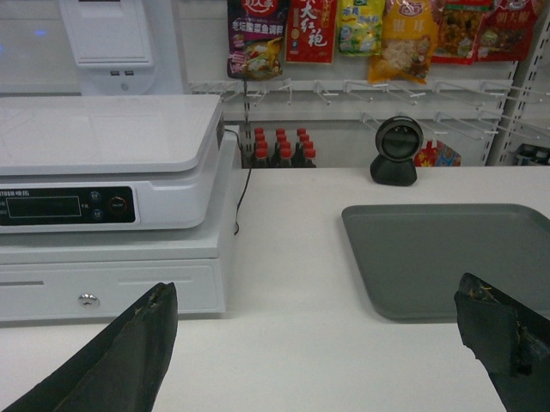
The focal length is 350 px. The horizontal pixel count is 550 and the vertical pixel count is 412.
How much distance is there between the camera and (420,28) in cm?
100.3

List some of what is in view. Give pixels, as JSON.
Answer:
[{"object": "tray", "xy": [456, 253]}]

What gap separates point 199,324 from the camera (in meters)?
0.40

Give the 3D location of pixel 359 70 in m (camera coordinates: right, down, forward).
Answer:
(0.239, -0.454, 1.102)

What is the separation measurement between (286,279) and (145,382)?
388 mm

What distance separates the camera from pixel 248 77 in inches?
41.90

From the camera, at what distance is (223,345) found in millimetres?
374

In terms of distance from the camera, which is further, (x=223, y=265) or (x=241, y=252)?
(x=241, y=252)

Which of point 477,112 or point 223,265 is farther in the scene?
point 477,112

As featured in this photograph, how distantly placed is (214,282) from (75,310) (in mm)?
157

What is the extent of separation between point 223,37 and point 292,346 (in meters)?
0.96

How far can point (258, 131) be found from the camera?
1.14m

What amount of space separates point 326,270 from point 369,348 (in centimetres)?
13.2

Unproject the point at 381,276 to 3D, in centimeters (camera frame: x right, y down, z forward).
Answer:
(13.0, 8.6, 46.8)

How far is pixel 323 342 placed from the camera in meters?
0.38

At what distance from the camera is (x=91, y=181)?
1.040 ft

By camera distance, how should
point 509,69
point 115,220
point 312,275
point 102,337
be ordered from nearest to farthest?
point 102,337 → point 115,220 → point 312,275 → point 509,69

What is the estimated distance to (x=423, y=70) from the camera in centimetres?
106.4
